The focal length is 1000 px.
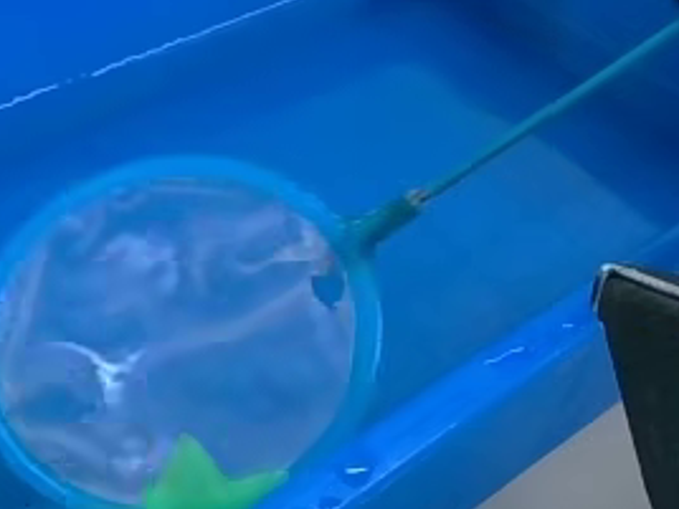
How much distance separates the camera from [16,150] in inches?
10.91

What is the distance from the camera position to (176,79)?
311mm

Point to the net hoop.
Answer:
(176, 355)

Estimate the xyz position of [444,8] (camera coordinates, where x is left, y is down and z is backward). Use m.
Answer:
(-0.037, -0.090, -0.372)

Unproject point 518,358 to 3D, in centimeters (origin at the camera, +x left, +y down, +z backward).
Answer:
(-3.1, 1.8, -17.9)

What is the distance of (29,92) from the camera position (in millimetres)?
276

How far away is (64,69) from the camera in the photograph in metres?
0.281

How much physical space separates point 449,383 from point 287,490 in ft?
0.118

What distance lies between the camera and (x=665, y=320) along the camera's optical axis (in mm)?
91

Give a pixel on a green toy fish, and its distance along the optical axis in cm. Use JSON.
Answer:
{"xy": [171, 507], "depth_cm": 19.7}

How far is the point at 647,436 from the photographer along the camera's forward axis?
0.309 feet

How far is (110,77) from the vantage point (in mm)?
292

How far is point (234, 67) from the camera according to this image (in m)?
0.327
